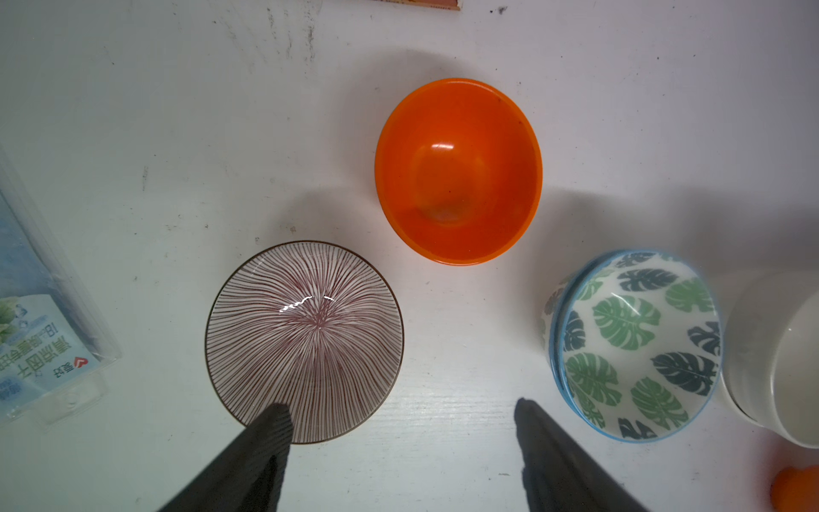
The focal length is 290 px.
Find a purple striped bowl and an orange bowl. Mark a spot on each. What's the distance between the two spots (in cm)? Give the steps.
Purple striped bowl: at (305, 341), depth ≈ 21.4 cm
Orange bowl: at (459, 170), depth ≈ 23.0 cm
Offset across the image ≈ 17.1 cm
Depth offset = 23.0 − 21.4 = 1.6 cm
Distance = √(offset across the image² + depth offset²) = √(17.1² + 1.6²) = 17.2 cm
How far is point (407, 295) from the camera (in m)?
0.240
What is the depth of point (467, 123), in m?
0.207
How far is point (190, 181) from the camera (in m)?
0.213
